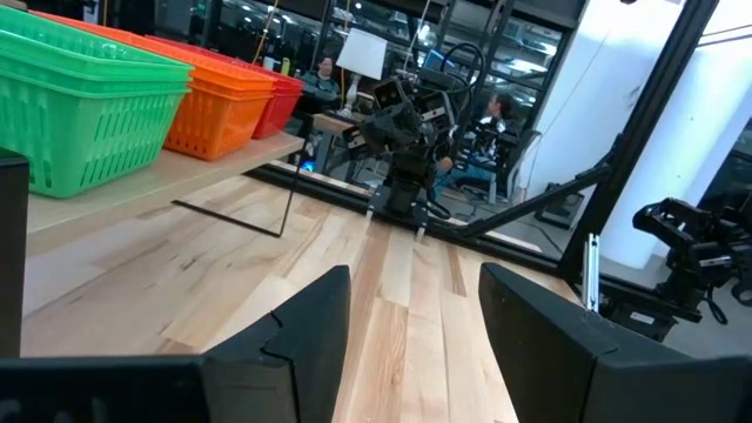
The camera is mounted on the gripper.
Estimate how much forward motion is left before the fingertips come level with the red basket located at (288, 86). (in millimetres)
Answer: I'd say 385 mm.
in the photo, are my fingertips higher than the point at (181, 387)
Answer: Yes.
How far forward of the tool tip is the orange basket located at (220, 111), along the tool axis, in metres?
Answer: The orange basket located at (220, 111) is 0.210 m ahead.
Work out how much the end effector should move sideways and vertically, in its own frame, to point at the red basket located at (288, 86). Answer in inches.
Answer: The in-plane displacement from the gripper axis to the red basket located at (288, 86) amounts to 4.8 in left and 1.8 in up.
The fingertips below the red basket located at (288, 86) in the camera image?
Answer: Yes.
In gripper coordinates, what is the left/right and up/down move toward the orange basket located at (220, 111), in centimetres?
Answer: The sideways and vertical offset from the gripper's axis to the orange basket located at (220, 111) is 13.6 cm left and 3.1 cm up.
